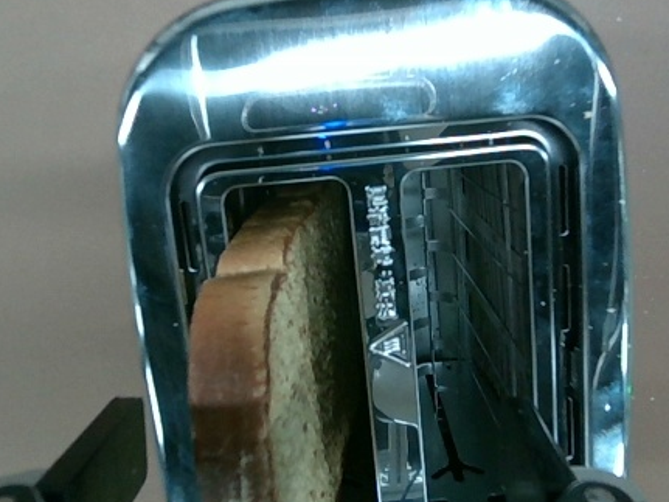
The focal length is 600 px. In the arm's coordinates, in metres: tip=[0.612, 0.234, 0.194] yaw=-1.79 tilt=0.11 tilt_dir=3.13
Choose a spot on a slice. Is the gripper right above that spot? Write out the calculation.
Slice: pixel (275, 381)
Going straight down, the gripper lands at: (328, 360)
Gap right in the image ~ -0.011 m
Gap up in the image ~ 0.017 m, ignoring height (the point only appears below the landing spot because of the viewpoint)
Image right, in the arm's axes = (cos(yaw), sin(yaw)) = (cos(-1.79), sin(-1.79)) = (-0.217, -0.976)
Image up, in the arm's axes = (-sin(yaw), cos(yaw)) = (0.976, -0.217)
Move = gap right * image right + gap up * image up = -0.011 * (-0.217, -0.976) + 0.017 * (0.976, -0.217) = (0.019, 0.007) m
Target = tip + move = (0.612, 0.234) + (0.019, 0.007) = (0.631, 0.241) m
Length of the move = sqrt(0.019**2 + 0.007**2) = 0.02025 m
Lined up (within 0.02 m)? 0.02025 >= 0.02, so no
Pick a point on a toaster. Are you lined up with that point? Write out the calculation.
Toaster: pixel (447, 97)
Going straight down, the gripper lands at: (328, 360)
Gap right in the image ~ 0.037 m
Gap up in the image ~ 0.083 m
Image right, in the arm's axes = (cos(yaw), sin(yaw)) = (cos(-1.79), sin(-1.79)) = (-0.217, -0.976)
Image up, in the arm's axes = (-sin(yaw), cos(yaw)) = (0.976, -0.217)
Move = gap right * image right + gap up * image up = 0.037 * (-0.217, -0.976) + 0.083 * (0.976, -0.217) = (0.073, -0.054) m
Target = tip + move = (0.612, 0.234) + (0.073, -0.054) = (0.685, 0.180) m
Length of the move = sqrt(0.073**2 + (-0.054)**2) = 0.091 m
Lined up (within 0.02 m)? 0.091 >= 0.02, so no
